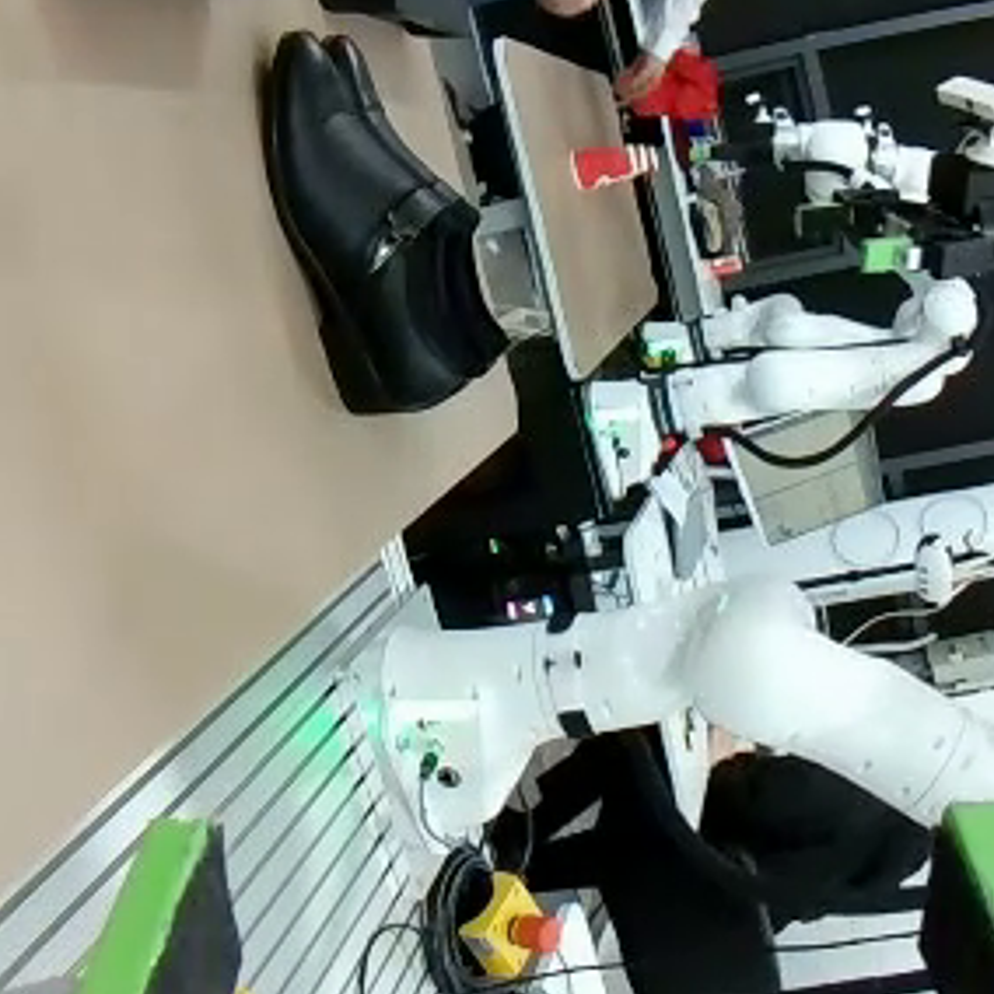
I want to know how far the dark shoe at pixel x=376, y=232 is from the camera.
~81.2 cm

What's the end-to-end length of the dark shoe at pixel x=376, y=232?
~26.2 cm

